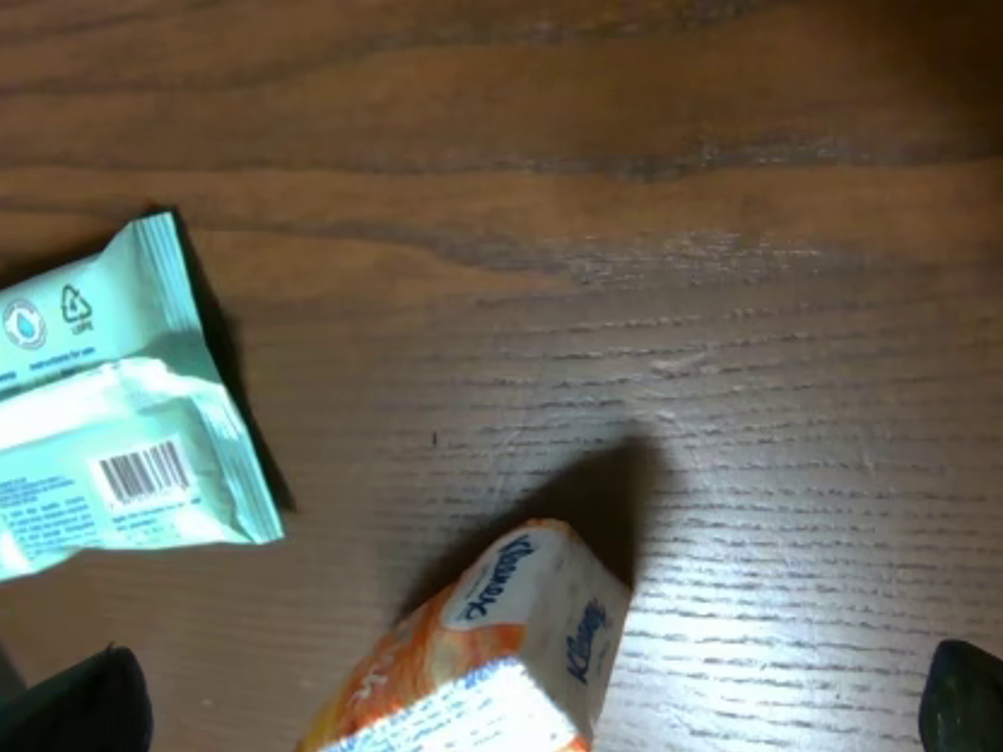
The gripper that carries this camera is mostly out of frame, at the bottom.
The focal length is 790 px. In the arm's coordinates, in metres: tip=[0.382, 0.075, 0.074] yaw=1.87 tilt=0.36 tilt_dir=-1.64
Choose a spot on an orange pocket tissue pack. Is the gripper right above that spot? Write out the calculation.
Orange pocket tissue pack: at (466, 707)
Going straight down, the gripper lands at: (652, 481)
Gap right in the image ~ -0.022 m
Gap up in the image ~ -0.029 m
Image right, in the arm's axes = (cos(yaw), sin(yaw)) = (cos(1.87), sin(1.87)) = (-0.295, 0.956)
Image up, in the arm's axes = (-sin(yaw), cos(yaw)) = (-0.956, -0.295)
Move = gap right * image right + gap up * image up = -0.022 * (-0.295, 0.956) + (-0.029) * (-0.956, -0.295) = (0.034, -0.012) m
New position = tip + move = (0.382, 0.075) + (0.034, -0.012) = (0.416, 0.063) m
Length of the move = sqrt(0.034**2 + (-0.012)**2) = 0.036 m
Lined up (within 0.02 m)? 0.036 >= 0.02, so no
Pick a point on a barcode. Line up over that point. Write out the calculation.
Barcode: at (145, 473)
Going straight down, the gripper lands at: (652, 481)
Gap right in the image ~ -0.128 m
Gap up in the image ~ -0.010 m
Image right, in the arm's axes = (cos(yaw), sin(yaw)) = (cos(1.87), sin(1.87)) = (-0.295, 0.956)
Image up, in the arm's axes = (-sin(yaw), cos(yaw)) = (-0.956, -0.295)
Move = gap right * image right + gap up * image up = -0.128 * (-0.295, 0.956) + (-0.010) * (-0.956, -0.295) = (0.047, -0.119) m
New position = tip + move = (0.382, 0.075) + (0.047, -0.119) = (0.429, -0.044) m
Length of the move = sqrt(0.047**2 + (-0.119)**2) = 0.128 m
Already lined up (within 0.02 m)? 0.128 >= 0.02, so no
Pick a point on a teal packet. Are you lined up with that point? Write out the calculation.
Teal packet: at (54, 430)
Going straight down, the gripper lands at: (652, 481)
Gap right in the image ~ -0.154 m
Gap up in the image ~ 0.000 m
Image right, in the arm's axes = (cos(yaw), sin(yaw)) = (cos(1.87), sin(1.87)) = (-0.295, 0.956)
Image up, in the arm's axes = (-sin(yaw), cos(yaw)) = (-0.956, -0.295)
Move = gap right * image right + gap up * image up = -0.154 * (-0.295, 0.956) + 0.000 * (-0.956, -0.295) = (0.045, -0.147) m
New position = tip + move = (0.382, 0.075) + (0.045, -0.147) = (0.427, -0.072) m
Length of the move = sqrt(0.045**2 + (-0.147)**2) = 0.154 m
Lined up (within 0.02 m)? 0.154 >= 0.02, so no
